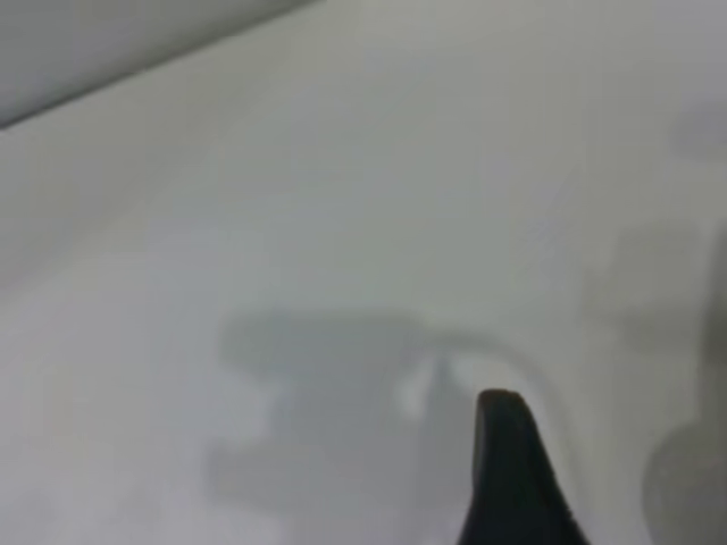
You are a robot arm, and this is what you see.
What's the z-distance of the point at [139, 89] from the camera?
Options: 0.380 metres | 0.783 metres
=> 0.380 metres
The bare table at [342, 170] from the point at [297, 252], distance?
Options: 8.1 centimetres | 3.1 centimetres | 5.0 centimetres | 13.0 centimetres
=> 5.0 centimetres
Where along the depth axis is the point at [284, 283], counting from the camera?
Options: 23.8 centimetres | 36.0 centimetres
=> 36.0 centimetres
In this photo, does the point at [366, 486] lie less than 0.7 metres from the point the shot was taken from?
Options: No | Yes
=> Yes
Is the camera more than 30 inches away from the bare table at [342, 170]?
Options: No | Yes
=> No
